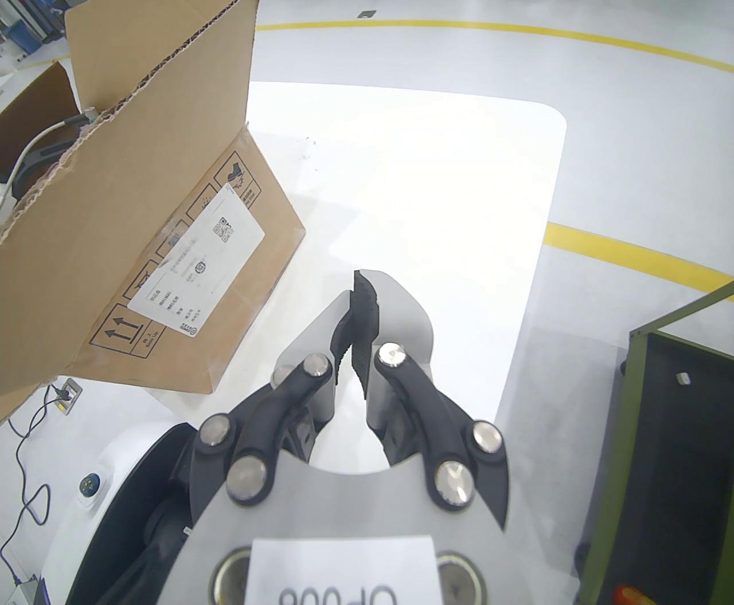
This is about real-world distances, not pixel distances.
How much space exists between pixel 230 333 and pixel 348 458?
0.597 ft

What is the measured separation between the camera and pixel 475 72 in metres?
1.415

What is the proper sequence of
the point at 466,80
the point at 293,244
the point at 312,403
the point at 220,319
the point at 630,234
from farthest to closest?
the point at 466,80 > the point at 630,234 > the point at 293,244 > the point at 220,319 > the point at 312,403

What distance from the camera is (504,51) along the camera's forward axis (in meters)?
1.450

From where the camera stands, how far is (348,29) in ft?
5.962

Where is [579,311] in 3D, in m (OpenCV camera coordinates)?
(0.730, 0.060, 0.854)

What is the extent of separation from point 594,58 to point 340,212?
6.602ft

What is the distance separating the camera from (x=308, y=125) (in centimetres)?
47.5

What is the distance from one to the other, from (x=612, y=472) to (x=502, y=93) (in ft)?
5.307

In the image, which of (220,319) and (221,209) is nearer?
(221,209)

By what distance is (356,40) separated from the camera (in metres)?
1.740

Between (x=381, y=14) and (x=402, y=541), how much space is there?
2.717 m

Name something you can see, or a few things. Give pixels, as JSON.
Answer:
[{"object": "white label", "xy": [194, 263]}, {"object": "dark green cart", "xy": [670, 435]}]

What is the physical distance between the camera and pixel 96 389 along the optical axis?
419mm

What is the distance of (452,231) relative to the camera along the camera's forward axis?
0.331m

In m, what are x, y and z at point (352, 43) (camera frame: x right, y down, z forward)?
(-0.017, -1.656, 1.734)

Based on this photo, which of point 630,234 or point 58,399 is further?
point 630,234

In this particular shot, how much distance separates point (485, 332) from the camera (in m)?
0.277
